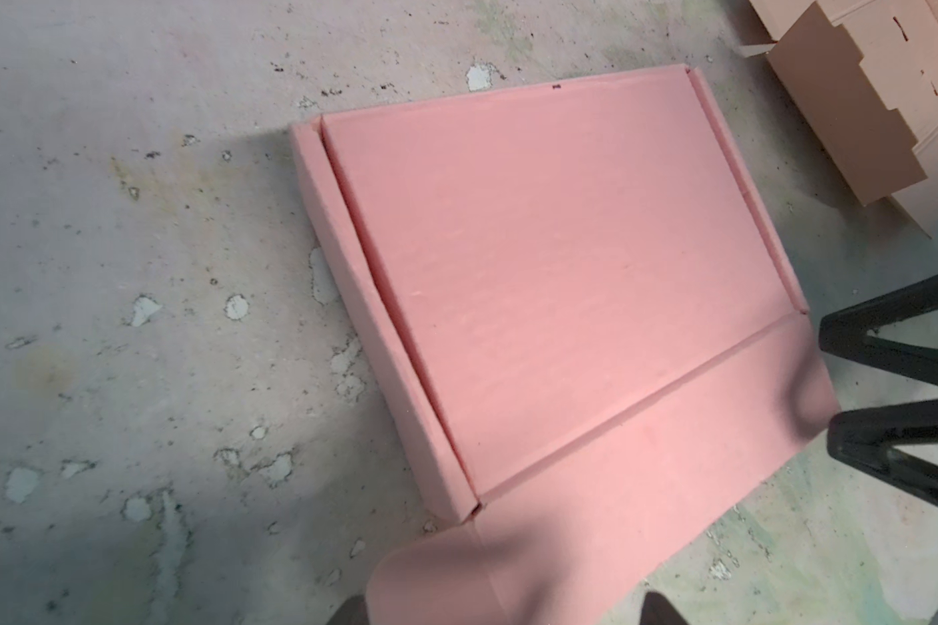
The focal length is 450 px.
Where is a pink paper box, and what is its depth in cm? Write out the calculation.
Position in the image: (560, 262)
Edge pixels: (534, 86), (618, 598)
Size in pixels = √((618 - 534)² + (598 - 86)²) = 519 px
Physical size ≈ 14.9 cm
Distance from the camera = focal length · physical size / size in pixels = 450 · 14.9 / 519 = 12.9 cm
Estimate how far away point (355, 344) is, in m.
0.149
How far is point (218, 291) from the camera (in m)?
0.137
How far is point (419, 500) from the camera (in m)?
0.146
